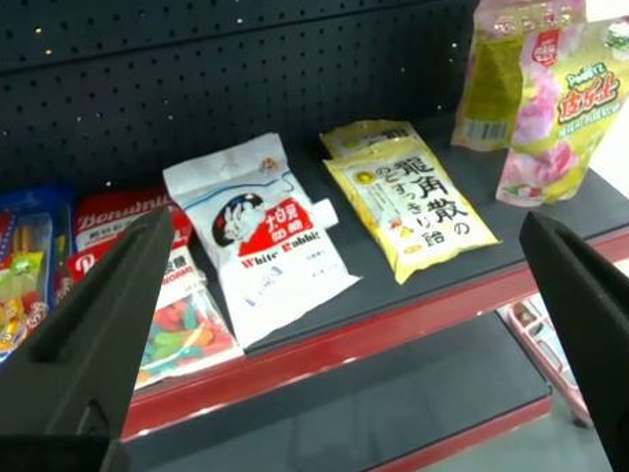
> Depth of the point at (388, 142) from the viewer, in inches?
Its depth is about 23.4 inches.
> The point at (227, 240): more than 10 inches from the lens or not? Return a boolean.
true
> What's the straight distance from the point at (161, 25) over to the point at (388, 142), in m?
I'd say 0.300 meters.
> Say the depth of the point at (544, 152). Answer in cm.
Approximately 49.9 centimeters.
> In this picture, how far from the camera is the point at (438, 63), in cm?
62.4 centimeters, roughly.
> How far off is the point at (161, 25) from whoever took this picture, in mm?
465 millimeters from the camera.
